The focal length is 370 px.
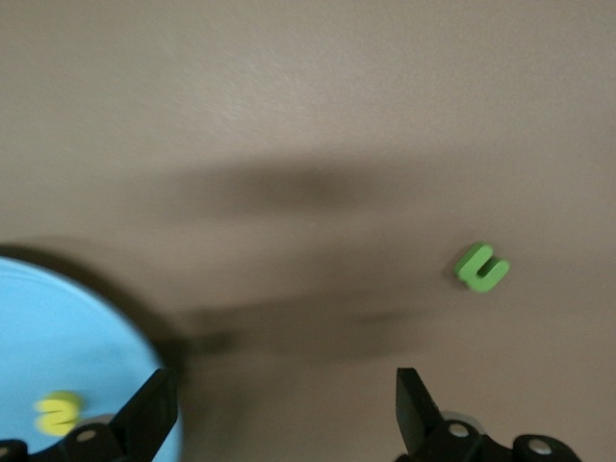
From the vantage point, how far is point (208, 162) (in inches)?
7.58

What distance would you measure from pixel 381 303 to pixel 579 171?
0.436ft

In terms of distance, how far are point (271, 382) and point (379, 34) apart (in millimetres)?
202

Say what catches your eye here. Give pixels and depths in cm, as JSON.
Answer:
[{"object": "dark green letter", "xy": [481, 267], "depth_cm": 21.6}]

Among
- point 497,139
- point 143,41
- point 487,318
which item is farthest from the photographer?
point 487,318

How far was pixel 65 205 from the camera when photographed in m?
0.19

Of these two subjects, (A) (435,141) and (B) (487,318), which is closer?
(A) (435,141)

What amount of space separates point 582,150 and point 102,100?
254 millimetres

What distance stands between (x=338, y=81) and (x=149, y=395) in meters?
0.16

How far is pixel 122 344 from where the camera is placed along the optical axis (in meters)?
0.20

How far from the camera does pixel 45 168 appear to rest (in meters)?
0.19

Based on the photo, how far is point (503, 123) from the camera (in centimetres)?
19.7

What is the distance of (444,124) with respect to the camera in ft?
0.64

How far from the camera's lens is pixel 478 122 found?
7.72 inches

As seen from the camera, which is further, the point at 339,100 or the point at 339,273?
the point at 339,273

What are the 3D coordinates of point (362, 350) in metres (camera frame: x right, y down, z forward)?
(0.031, 0.070, 0.224)

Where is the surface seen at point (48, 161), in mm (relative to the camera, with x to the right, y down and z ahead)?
(-133, -38, 187)

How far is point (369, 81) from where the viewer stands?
0.616 feet
